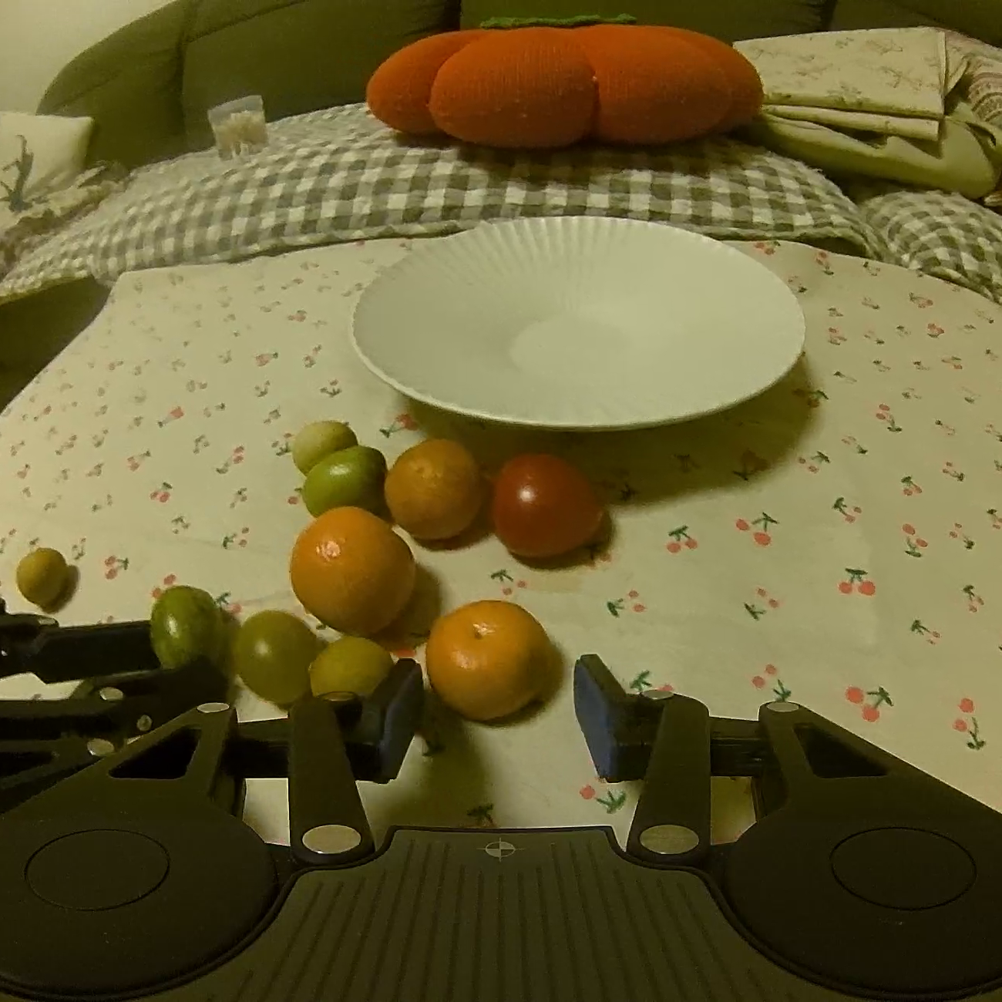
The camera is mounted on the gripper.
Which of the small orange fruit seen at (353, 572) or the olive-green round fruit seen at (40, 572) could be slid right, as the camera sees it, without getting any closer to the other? The small orange fruit.
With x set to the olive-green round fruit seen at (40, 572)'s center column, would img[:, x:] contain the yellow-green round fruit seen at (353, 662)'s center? Yes.
